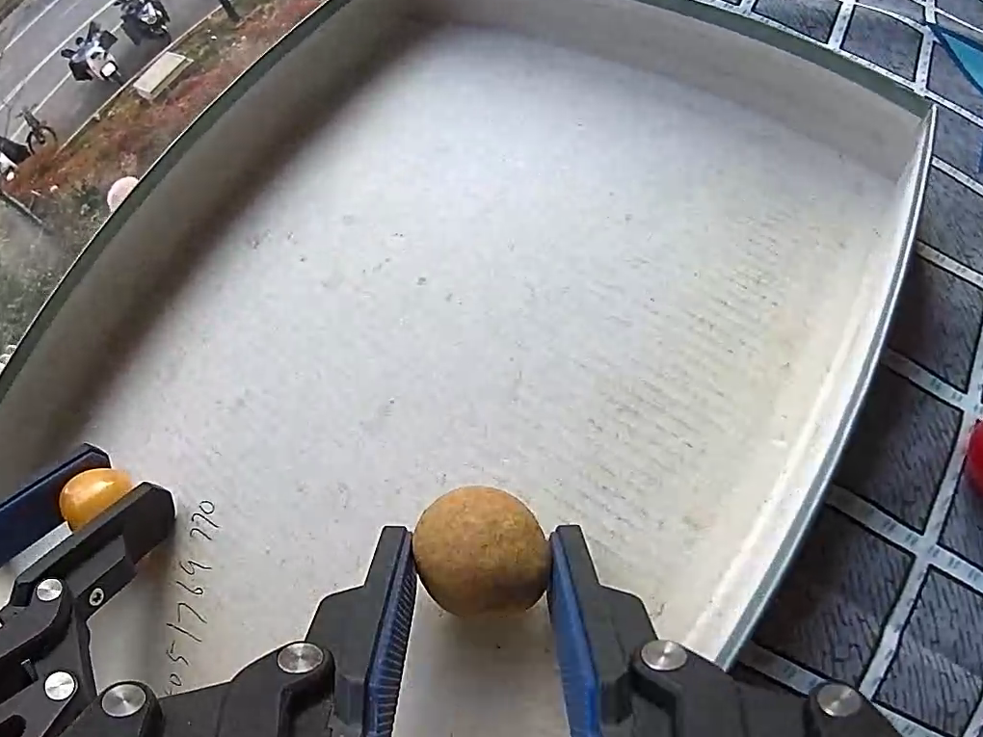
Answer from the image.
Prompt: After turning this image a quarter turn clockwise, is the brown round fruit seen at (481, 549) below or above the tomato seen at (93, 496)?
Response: below

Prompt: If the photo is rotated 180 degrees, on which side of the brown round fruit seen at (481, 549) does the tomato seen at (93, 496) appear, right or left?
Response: right

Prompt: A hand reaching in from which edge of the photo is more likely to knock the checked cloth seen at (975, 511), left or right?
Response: right

